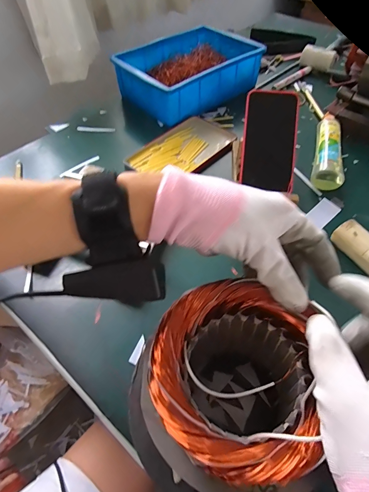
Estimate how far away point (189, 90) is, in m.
0.658
